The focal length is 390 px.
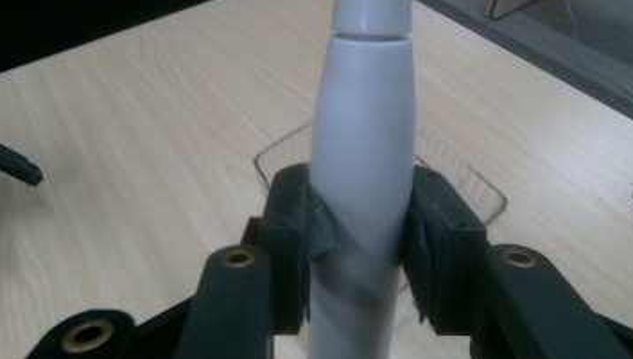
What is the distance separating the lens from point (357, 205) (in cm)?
8.6

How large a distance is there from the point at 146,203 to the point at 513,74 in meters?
0.403

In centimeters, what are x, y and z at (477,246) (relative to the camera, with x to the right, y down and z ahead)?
(3.0, 1.3, 7.3)

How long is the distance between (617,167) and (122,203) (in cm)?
43.9

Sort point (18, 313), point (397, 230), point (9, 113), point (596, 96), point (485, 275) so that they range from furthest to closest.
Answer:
1. point (596, 96)
2. point (9, 113)
3. point (18, 313)
4. point (397, 230)
5. point (485, 275)

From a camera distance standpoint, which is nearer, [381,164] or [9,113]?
[381,164]

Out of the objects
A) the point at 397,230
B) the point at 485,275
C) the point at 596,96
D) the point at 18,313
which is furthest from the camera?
the point at 596,96

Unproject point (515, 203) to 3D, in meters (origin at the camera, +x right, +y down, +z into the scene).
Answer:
(0.168, 0.020, 0.327)

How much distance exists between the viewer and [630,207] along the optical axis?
323 mm

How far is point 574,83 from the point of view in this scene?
1.286 metres

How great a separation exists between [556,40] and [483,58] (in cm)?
126.7

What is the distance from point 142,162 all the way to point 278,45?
21.5cm

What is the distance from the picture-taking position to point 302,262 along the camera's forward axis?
0.075 m

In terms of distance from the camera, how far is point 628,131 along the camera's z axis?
1.228 ft

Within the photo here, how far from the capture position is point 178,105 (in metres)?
0.407

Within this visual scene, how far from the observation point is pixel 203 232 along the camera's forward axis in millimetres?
316

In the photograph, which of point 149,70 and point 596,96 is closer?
point 149,70

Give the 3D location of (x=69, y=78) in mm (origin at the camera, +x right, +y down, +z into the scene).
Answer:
(-281, -115, 438)

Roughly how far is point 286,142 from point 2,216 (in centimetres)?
27.0

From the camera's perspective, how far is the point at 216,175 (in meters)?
0.351

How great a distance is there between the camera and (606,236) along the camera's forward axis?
1.009 feet

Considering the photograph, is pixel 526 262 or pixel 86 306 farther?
pixel 86 306

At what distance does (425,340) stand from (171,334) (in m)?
0.235
